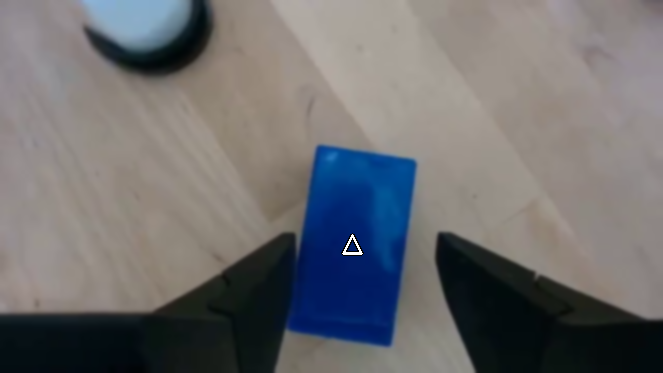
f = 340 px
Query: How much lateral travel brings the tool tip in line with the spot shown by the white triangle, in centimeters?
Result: 0.5 centimeters left.
